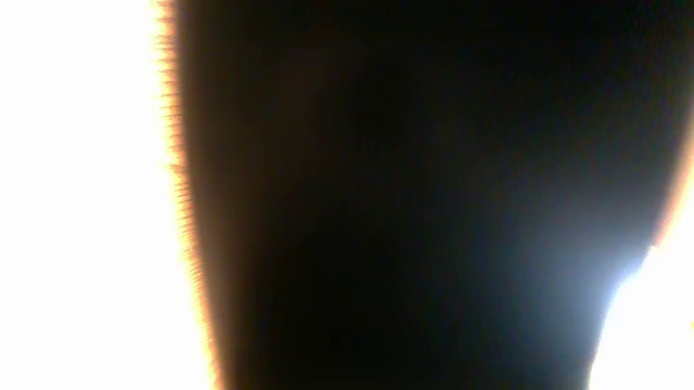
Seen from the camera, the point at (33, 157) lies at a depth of 0.167 m.
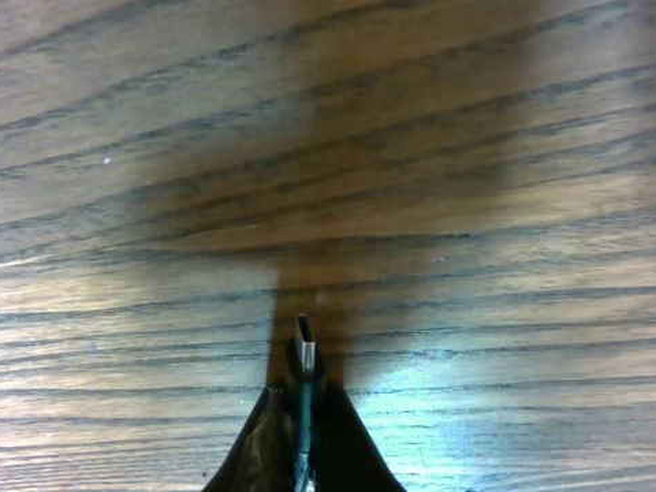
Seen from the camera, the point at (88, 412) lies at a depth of 0.107 m.
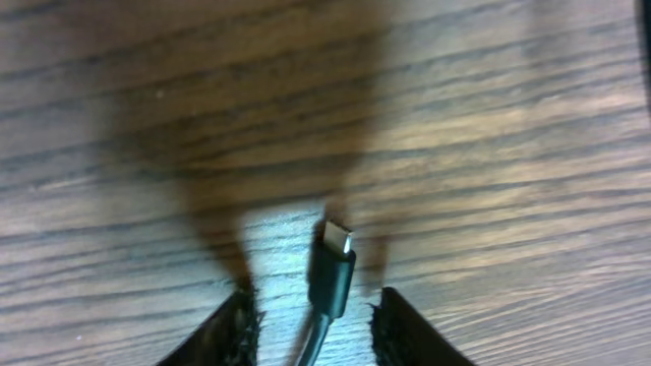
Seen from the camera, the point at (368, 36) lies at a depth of 0.070 m.
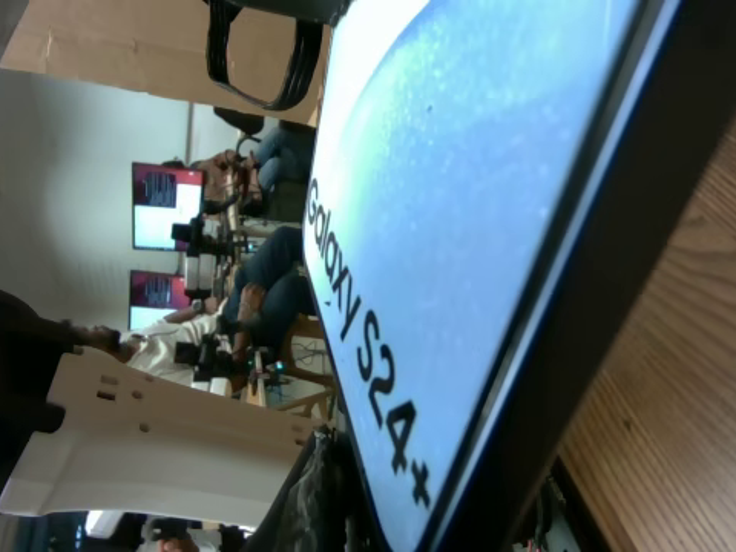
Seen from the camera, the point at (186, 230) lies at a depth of 3.103 m.
